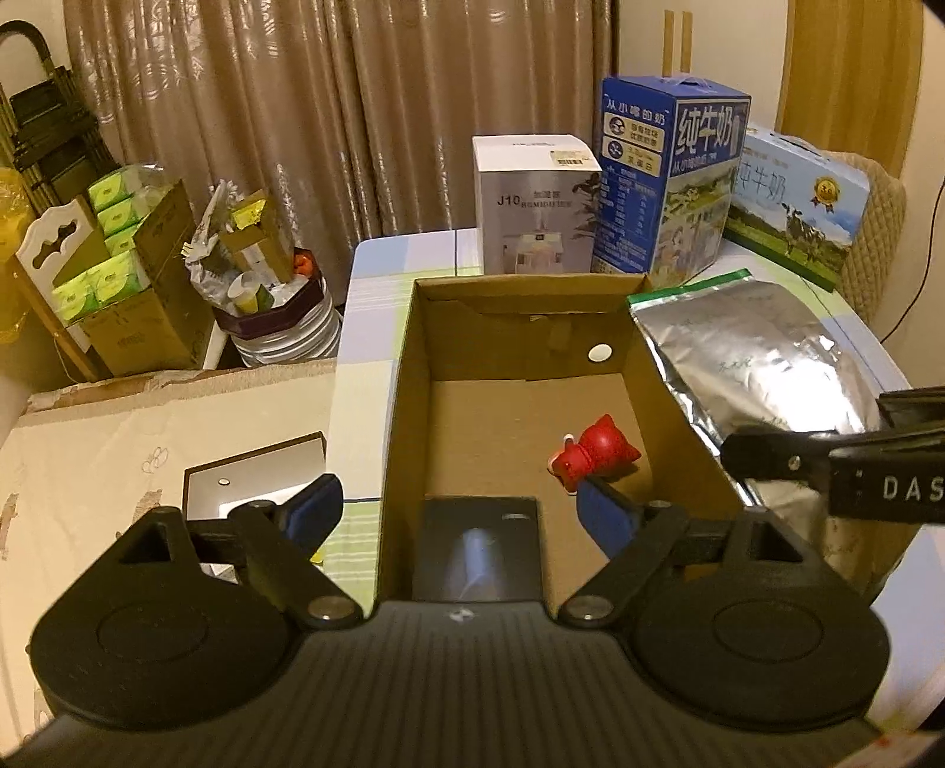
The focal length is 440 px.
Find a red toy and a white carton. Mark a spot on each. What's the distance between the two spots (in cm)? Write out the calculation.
Red toy: pixel (602, 449), depth ≈ 35.7 cm
White carton: pixel (536, 185), depth ≈ 43.8 cm
Difference in the image plane ≈ 26.8 cm
Depth difference = 43.8 − 35.7 = 8.1 cm
Straight-line distance = √(difference in the image plane² + depth difference²) = √(26.8² + 8.1²) = 28.0 cm
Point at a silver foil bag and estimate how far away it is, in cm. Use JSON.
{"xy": [739, 350], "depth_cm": 16.4}
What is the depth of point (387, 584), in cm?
21.5
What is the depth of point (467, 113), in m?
1.296
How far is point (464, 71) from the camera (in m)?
1.201
